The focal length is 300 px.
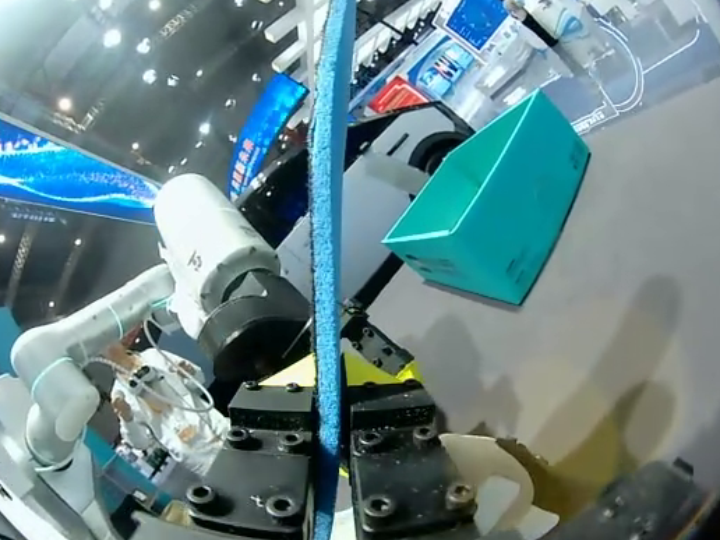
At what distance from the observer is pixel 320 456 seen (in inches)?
2.98

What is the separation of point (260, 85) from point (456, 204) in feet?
23.11

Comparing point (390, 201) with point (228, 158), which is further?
point (228, 158)

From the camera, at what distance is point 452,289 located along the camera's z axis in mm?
543

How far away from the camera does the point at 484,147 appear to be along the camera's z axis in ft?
1.83

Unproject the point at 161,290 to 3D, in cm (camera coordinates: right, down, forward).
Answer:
(-46.3, 5.8, 58.2)

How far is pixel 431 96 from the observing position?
6.04 m

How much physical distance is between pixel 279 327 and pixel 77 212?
6542 millimetres

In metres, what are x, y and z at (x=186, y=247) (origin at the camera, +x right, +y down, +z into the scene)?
(-0.174, -0.020, 0.261)

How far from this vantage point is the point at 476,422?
27.2 centimetres

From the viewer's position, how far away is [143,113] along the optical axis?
3.91m

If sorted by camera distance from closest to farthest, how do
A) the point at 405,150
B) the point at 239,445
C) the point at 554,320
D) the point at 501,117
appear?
the point at 239,445, the point at 554,320, the point at 501,117, the point at 405,150

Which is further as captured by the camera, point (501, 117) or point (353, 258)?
point (353, 258)

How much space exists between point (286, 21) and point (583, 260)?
7072 millimetres

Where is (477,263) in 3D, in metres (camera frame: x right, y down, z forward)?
(0.142, -0.007, 0.336)

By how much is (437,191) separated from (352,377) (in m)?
0.66

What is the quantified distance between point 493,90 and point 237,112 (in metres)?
5.72

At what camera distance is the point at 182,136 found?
5.08m

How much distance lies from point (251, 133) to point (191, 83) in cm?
187.1

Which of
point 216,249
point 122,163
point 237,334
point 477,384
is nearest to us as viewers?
point 237,334

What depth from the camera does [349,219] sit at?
102.32 inches

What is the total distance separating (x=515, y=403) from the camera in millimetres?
246

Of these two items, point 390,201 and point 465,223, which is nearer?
point 465,223
